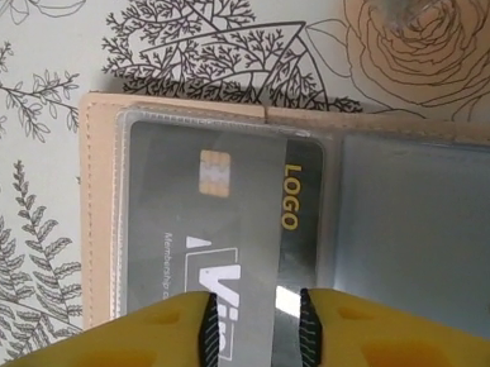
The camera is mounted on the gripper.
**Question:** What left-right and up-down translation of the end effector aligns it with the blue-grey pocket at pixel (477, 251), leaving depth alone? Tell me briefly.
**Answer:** The offset is 4.3cm right and 0.9cm up.

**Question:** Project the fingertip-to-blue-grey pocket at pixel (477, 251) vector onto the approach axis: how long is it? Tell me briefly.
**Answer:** 0.6cm in the pointing direction.

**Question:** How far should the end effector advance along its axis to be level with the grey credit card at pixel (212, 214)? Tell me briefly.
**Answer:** The grey credit card at pixel (212, 214): 3.2cm.

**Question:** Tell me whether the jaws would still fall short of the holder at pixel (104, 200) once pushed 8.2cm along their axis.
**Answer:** nope

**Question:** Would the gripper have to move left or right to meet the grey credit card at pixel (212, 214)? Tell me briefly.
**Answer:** Left, that's it.

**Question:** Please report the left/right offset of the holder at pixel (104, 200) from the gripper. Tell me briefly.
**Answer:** Approximately 4.6cm left.

